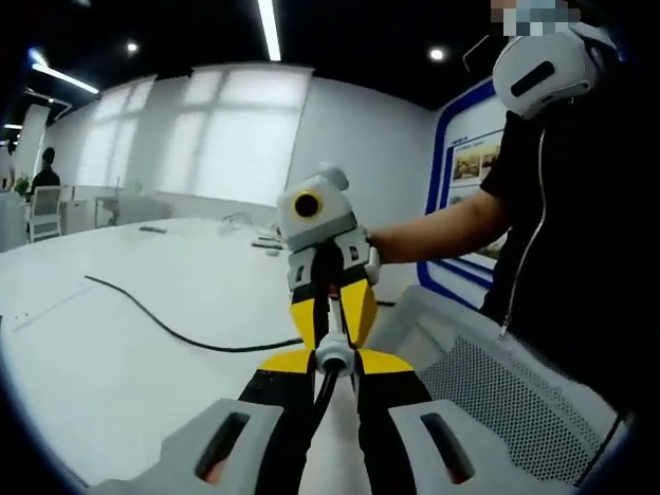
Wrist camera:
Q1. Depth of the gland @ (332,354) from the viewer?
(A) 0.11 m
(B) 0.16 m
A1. A

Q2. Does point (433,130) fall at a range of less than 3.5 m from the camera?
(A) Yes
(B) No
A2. A

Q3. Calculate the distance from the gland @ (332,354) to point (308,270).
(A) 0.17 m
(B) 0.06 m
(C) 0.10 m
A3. C

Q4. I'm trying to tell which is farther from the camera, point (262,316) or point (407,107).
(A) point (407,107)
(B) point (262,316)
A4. A

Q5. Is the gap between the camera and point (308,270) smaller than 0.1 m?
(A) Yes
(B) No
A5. B

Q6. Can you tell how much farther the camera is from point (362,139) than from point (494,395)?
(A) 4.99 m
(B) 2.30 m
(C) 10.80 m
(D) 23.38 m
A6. B

